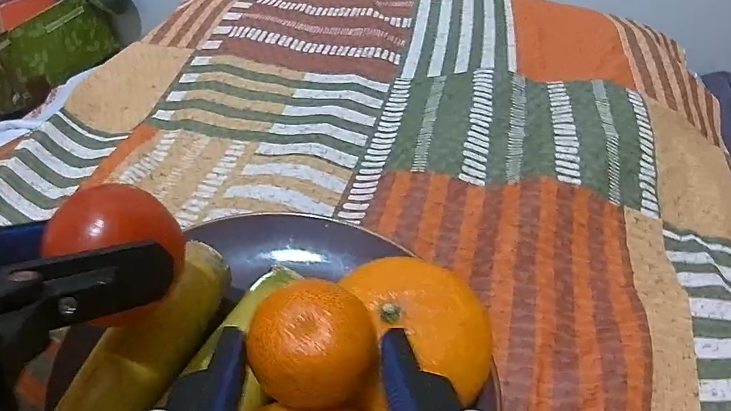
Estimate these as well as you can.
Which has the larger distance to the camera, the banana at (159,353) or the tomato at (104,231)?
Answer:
The banana
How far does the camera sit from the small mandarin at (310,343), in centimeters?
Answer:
10.4 cm
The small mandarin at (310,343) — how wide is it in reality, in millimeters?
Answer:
35 mm
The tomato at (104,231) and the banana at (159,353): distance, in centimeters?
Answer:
5.5 cm
